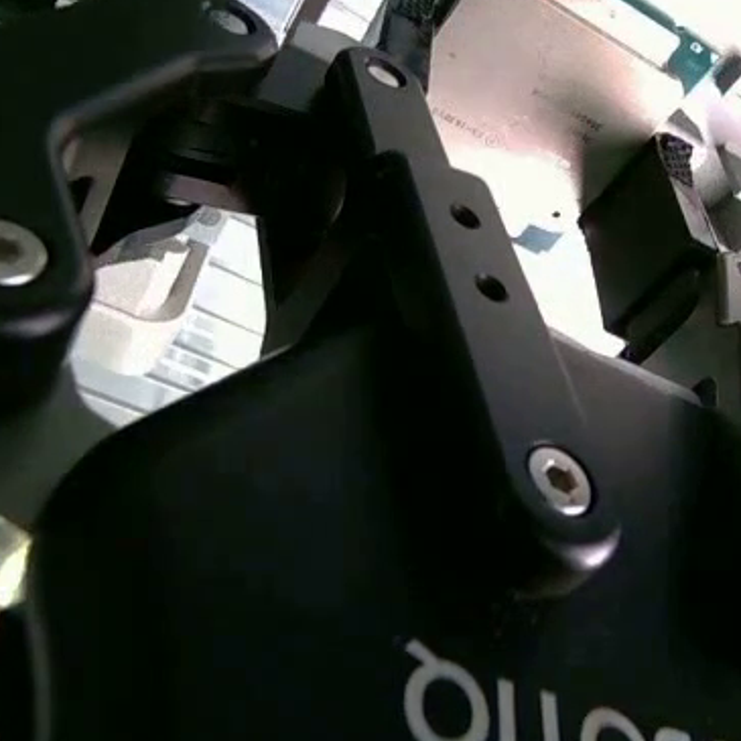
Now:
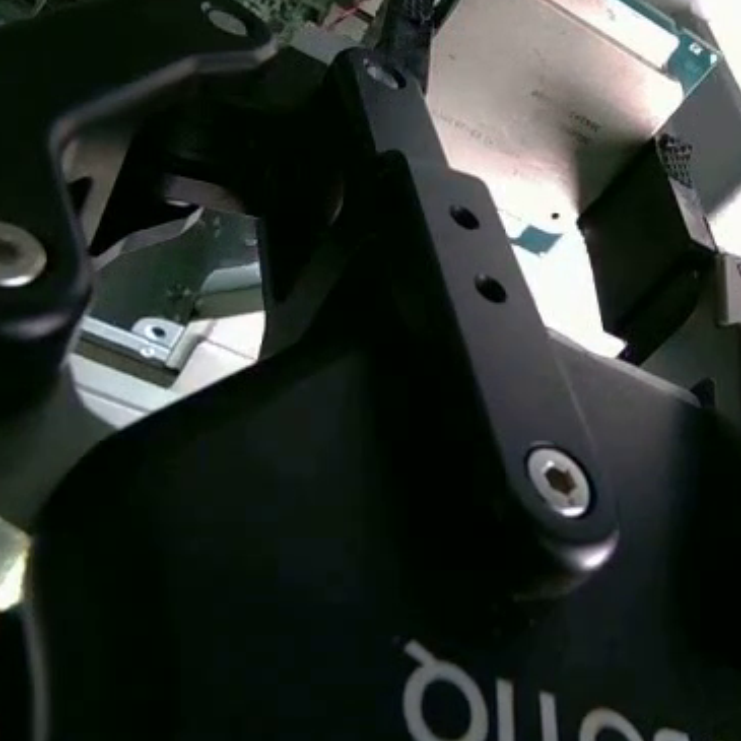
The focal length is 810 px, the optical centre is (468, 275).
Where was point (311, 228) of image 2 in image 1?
on the gripper
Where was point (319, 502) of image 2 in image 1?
on the gripper
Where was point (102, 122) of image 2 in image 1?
on the gripper
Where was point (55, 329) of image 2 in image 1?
on the gripper
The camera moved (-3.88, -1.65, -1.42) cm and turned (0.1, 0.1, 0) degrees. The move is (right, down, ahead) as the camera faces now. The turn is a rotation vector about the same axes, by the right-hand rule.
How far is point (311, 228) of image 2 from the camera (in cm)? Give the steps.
Match in image 1: it moves with the camera, so can't triangulate
Depth by eye ≈ 11.2 cm
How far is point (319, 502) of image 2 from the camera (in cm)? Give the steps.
Match in image 1: it moves with the camera, so can't triangulate
Depth by eye ≈ 6.6 cm
